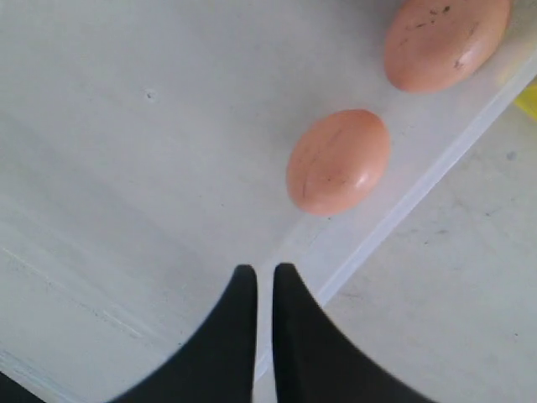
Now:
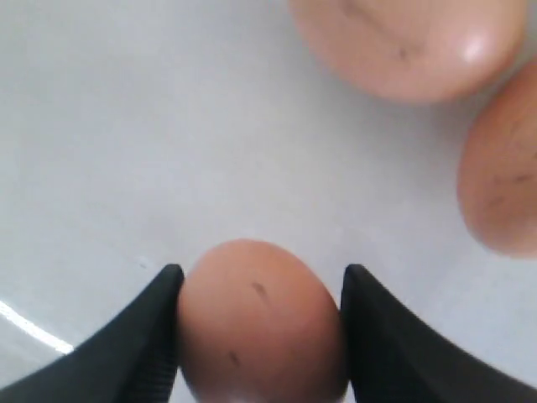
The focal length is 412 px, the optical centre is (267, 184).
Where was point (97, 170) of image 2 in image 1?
[159, 53]
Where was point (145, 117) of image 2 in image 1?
[202, 17]
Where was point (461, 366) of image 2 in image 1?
on the gripper
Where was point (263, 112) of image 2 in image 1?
[284, 20]
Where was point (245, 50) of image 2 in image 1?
out of view
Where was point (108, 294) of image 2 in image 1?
[149, 154]
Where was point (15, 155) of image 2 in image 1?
[98, 37]
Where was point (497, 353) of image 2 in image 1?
[419, 207]
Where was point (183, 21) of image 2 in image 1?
out of view
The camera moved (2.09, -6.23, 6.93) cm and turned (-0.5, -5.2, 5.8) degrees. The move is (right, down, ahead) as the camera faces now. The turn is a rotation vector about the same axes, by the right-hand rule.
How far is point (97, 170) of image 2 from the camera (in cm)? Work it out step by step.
Match in image 1: (159, 53)
Lens distortion: small
Corrected for the turn = (159, 53) rotated by (0.5, 5.2, -5.8) degrees = (185, 61)
Disparity in y = 61 - 170 = -109 px
Pixels from centre = 61 - 184 = -123 px
Depth = (focal length * move down - pixels from centre * move ahead) / disparity = (412 * (-6.23) - (-123) * 6.93) / (-109) = (-2566.76 - (-852.39)) / (-109) = -1714.37 / (-109) = 15.7 cm
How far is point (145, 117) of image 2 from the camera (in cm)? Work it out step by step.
Match in image 1: (202, 17)
Lens distortion: small
Corrected for the turn = (202, 17) rotated by (0.5, 5.2, -5.8) degrees = (223, 20)
Disparity in y = 20 - 117 = -97 px
Pixels from centre = 20 - 184 = -164 px
Depth = (focal length * move down - pixels from centre * move ahead) / disparity = (412 * (-6.23) - (-164) * 6.93) / (-97) = (-2566.76 - (-1136.52)) / (-97) = -1430.24 / (-97) = 14.7 cm
